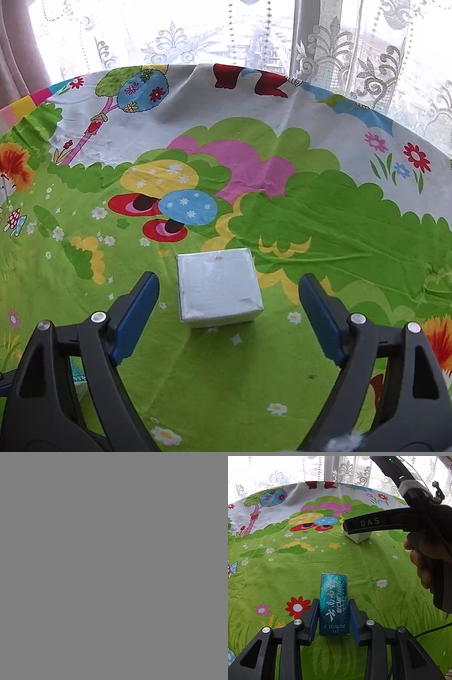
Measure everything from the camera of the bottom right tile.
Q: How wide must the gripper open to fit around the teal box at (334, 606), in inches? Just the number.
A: 1.1
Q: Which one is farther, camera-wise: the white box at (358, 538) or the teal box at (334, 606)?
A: white box
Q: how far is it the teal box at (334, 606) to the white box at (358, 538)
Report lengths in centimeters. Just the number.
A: 13.3
